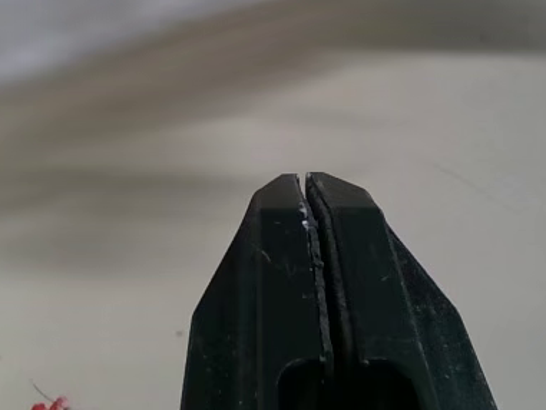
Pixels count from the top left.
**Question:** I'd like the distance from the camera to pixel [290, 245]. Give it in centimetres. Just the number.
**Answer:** 7.2

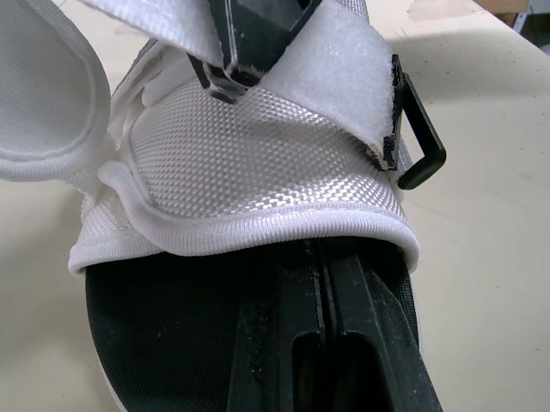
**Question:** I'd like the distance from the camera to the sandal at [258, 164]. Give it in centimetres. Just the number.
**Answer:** 7.4

